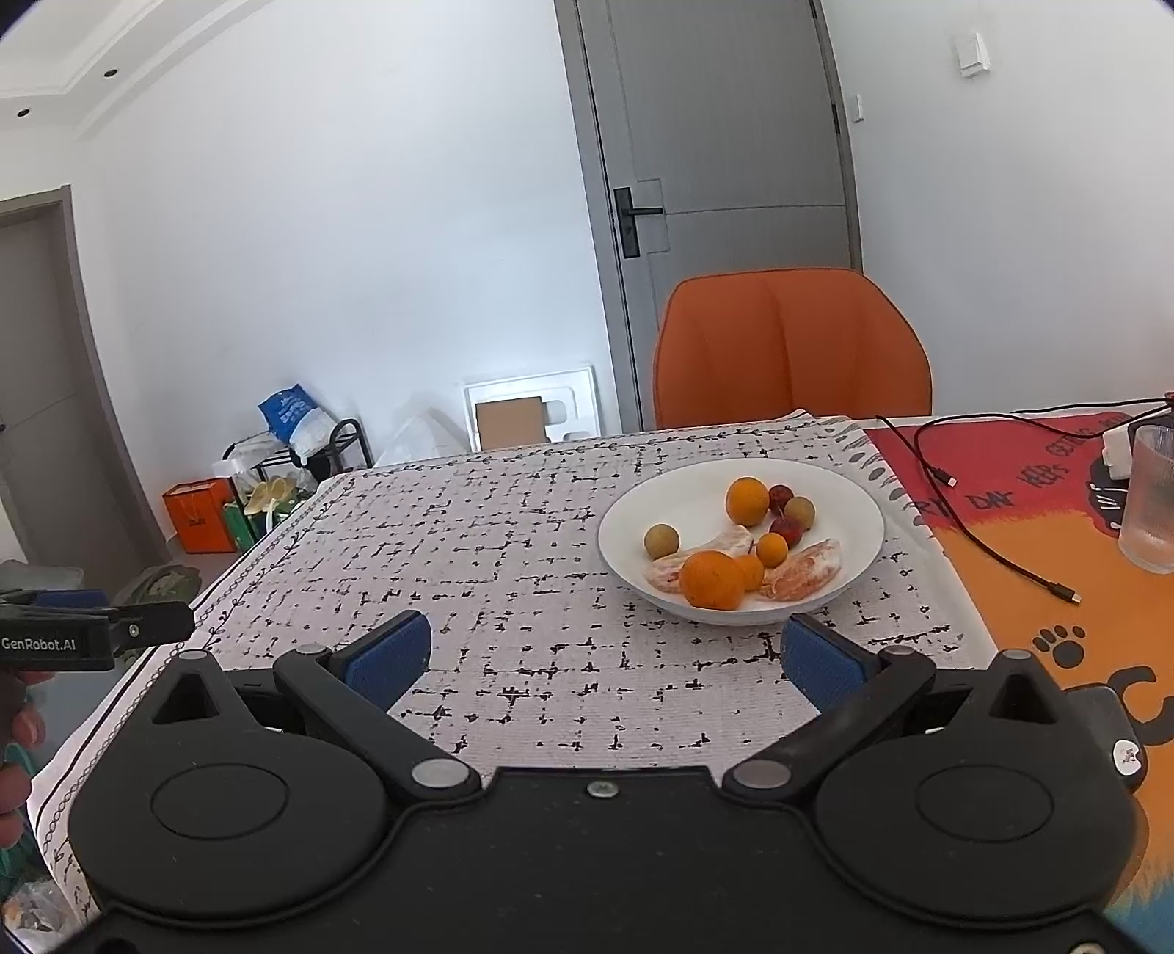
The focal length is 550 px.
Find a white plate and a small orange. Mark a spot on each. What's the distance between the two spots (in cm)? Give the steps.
White plate: pixel (687, 498), depth ≈ 45.5 cm
Small orange: pixel (711, 577), depth ≈ 32.7 cm
Difference in the image plane ≈ 4.5 cm
Depth difference = 45.5 - 32.7 = 12.8 cm
Total distance = sqrt(difference in the image plane^2 + depth difference^2) = sqrt(4.5^2 + 12.8^2) = 13.6 cm
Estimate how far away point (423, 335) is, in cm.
185.7
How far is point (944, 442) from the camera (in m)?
0.530
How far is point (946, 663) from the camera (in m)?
0.262
